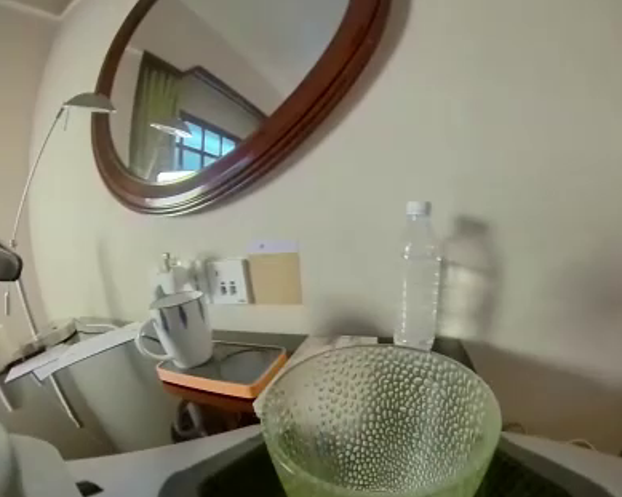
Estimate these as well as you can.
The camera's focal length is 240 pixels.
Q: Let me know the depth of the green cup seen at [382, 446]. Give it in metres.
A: 0.091 metres.
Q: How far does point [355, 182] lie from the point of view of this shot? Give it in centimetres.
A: 38.7 centimetres.
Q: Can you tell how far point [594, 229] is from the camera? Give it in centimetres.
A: 24.3 centimetres.
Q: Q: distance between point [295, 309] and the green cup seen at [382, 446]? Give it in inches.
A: 14.1 inches.
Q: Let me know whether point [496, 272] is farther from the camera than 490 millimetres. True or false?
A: False.
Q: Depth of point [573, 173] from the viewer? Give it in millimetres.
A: 256 millimetres.
